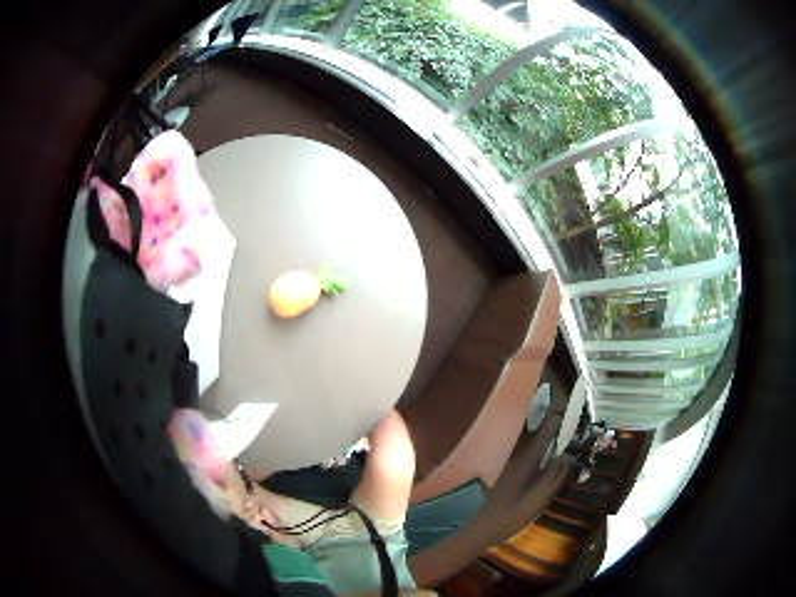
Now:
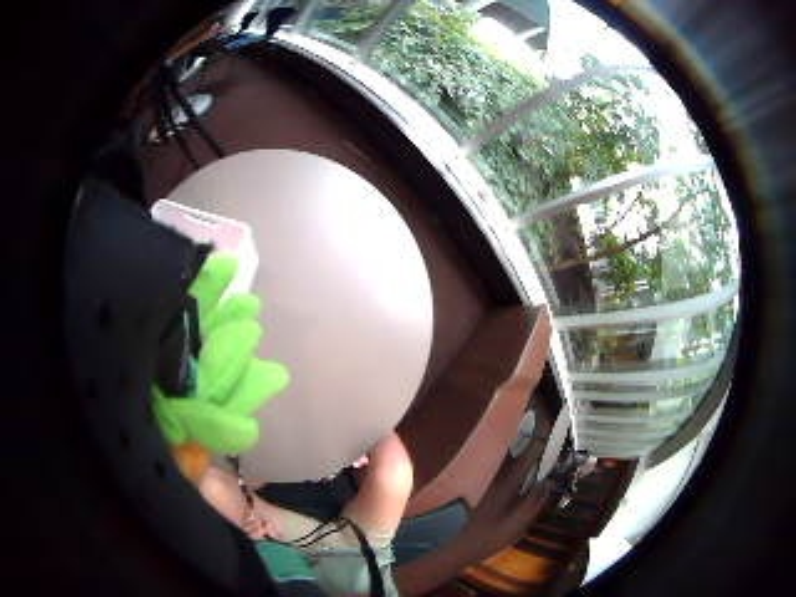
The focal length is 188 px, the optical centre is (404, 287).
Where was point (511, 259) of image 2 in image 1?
[513, 225]
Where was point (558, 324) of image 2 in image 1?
[568, 291]
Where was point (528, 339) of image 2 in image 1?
[537, 308]
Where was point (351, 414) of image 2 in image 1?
[346, 393]
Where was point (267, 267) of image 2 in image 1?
[246, 248]
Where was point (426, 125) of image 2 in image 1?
[410, 99]
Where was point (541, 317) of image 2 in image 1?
[549, 283]
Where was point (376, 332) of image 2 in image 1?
[364, 304]
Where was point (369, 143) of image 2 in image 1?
[352, 122]
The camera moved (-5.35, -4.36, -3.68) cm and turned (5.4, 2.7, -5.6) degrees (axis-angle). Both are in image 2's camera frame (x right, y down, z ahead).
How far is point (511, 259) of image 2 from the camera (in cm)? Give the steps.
In image 1: (513, 225)
Lens distortion: too large to triangulate
Depth ~ 122.7 cm
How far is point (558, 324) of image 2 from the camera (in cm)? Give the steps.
In image 1: (568, 291)
Lens distortion: too large to triangulate
Depth ~ 160.6 cm
